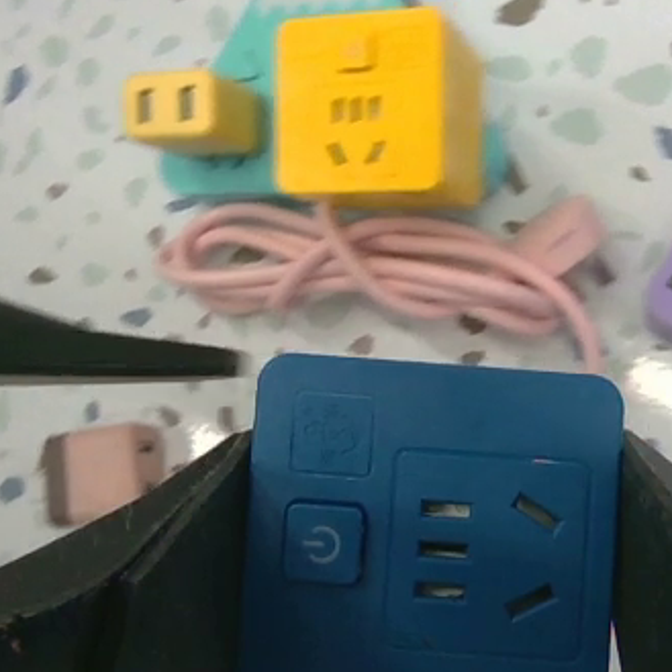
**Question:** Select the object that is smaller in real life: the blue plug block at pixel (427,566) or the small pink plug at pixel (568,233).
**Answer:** the small pink plug

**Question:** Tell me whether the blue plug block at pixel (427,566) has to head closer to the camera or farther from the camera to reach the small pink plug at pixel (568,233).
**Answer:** farther

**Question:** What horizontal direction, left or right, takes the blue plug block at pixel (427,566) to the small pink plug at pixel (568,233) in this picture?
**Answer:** right

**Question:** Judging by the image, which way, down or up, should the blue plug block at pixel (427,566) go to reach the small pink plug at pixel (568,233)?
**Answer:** up

